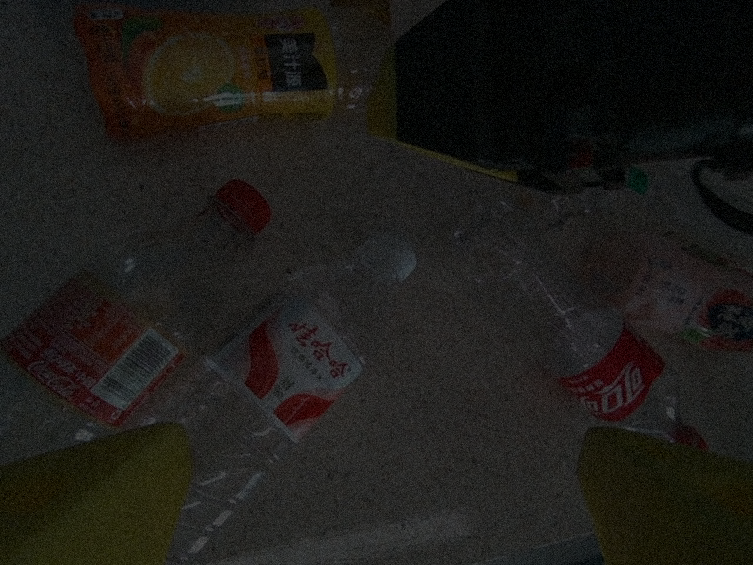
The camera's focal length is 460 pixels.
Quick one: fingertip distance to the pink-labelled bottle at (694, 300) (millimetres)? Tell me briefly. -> The separation between the fingertips and the pink-labelled bottle at (694, 300) measures 336 millimetres.
